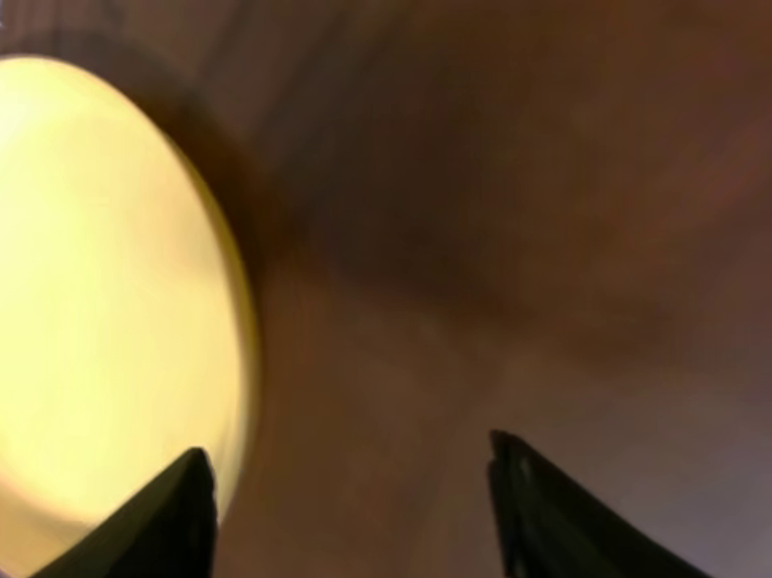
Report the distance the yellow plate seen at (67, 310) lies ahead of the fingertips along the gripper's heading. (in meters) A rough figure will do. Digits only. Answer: 0.10
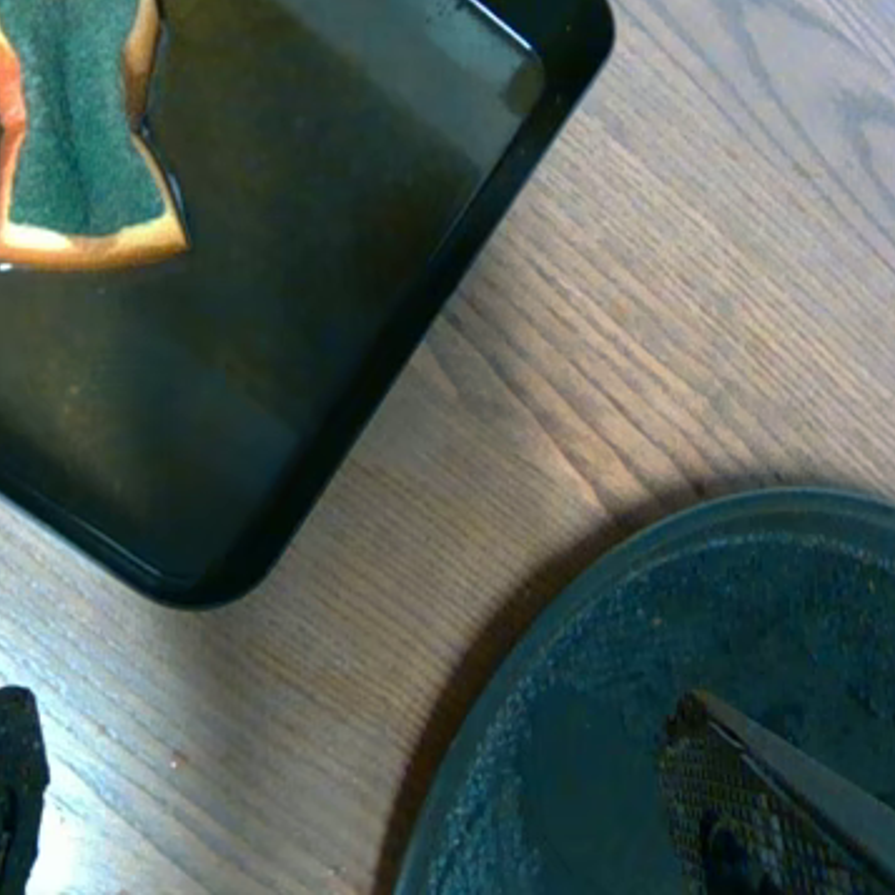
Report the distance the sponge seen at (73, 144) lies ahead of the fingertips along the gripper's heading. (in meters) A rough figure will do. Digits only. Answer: 0.18
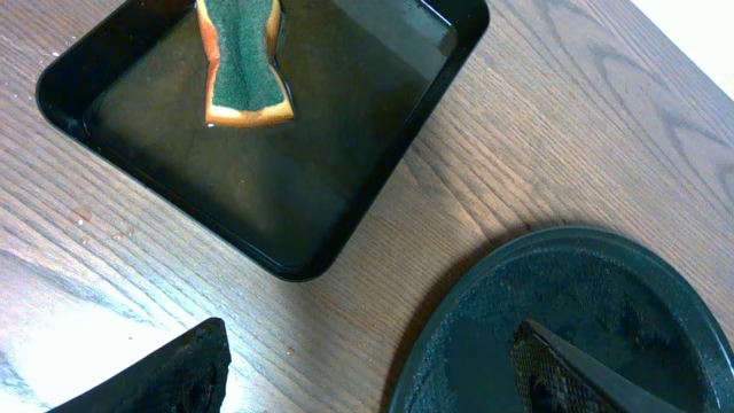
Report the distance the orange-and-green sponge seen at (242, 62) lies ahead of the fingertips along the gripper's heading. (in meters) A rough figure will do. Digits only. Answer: 0.19
